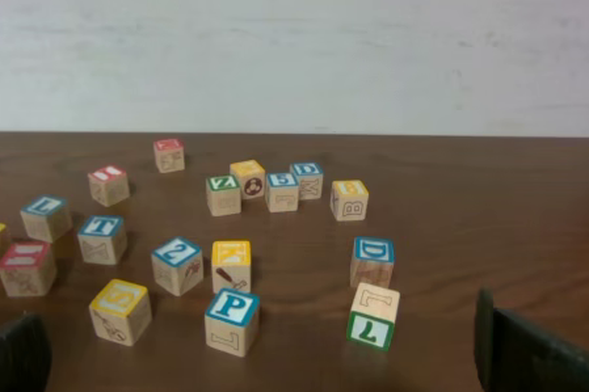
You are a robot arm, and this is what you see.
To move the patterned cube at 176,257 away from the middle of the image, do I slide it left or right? left
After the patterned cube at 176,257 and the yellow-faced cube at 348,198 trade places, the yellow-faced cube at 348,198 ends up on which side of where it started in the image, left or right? left
